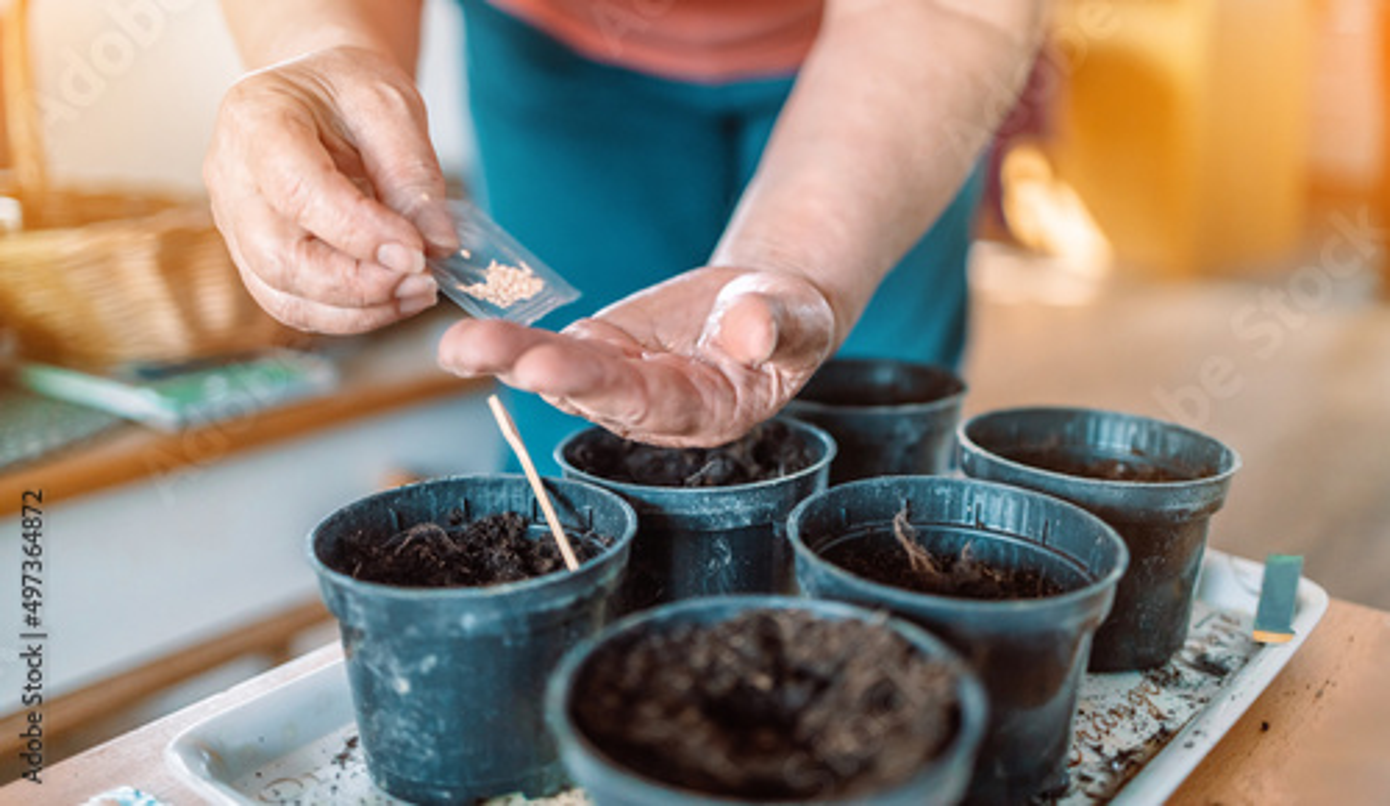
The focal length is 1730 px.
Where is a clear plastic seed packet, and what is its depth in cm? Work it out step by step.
Position in the image: (496, 273)
Edge pixels: (448, 204), (551, 309)
Apparent size = sqrt((551 - 448)^2 + (309 - 204)^2) = 147 px
True size: about 6.2 cm
Depth = focal length * true size / apparent size = 1730 * 6.2 / 147 = 73.0 cm
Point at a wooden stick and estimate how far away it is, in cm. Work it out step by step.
Position in the image: (532, 476)
Edge pixels: (493, 396), (576, 568)
Apparent size = sqrt((576 - 493)^2 + (568 - 396)^2) = 191 px
True size: about 7.4 cm
Depth = focal length * true size / apparent size = 1730 * 7.4 / 191 = 67.0 cm
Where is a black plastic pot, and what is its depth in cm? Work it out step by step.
Position in the image: (1121, 507)
Edge pixels: (1043, 409), (1191, 612)
Apparent size = sqrt((1191 - 1043)^2 + (612 - 409)^2) = 251 px
True size: about 10.3 cm
Depth = focal length * true size / apparent size = 1730 * 10.3 / 251 = 71.0 cm
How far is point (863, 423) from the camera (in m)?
0.813
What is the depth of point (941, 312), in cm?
99.2
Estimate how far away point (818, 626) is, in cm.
55.9
